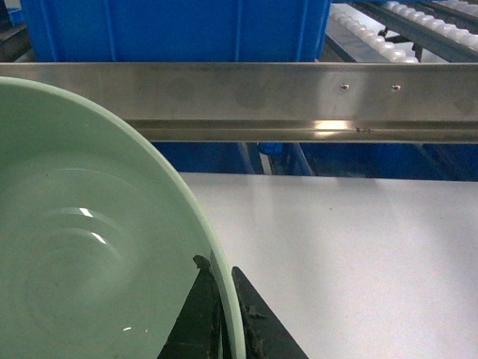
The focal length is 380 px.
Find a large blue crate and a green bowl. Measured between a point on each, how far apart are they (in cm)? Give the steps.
Large blue crate: at (91, 8), depth: about 39.1 cm
Green bowl: at (41, 235), depth: about 12.2 cm
Difference in the image plane: about 21.3 cm
Depth difference = 39.1 - 12.2 = 26.9 cm
Straight-line distance = sqrt(difference in the image plane^2 + depth difference^2) = sqrt(21.3^2 + 26.9^2) = 34.3 cm
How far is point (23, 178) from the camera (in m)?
0.12
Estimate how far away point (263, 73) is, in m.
0.41
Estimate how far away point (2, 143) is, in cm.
10.4
